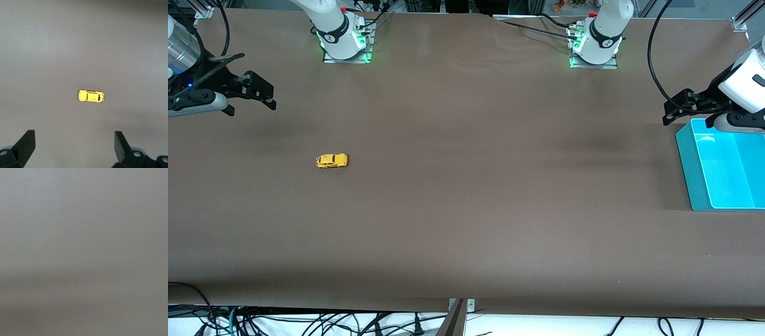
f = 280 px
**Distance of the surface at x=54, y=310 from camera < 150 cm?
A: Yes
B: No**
A: Yes

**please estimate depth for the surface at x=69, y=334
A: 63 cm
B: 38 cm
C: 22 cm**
A: 63 cm

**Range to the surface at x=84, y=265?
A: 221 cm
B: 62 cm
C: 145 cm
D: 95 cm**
B: 62 cm

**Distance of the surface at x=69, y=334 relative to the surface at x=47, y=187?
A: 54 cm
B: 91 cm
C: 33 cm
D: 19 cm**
C: 33 cm

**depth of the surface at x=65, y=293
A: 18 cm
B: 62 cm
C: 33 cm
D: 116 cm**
B: 62 cm

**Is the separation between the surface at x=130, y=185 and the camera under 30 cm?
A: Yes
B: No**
B: No

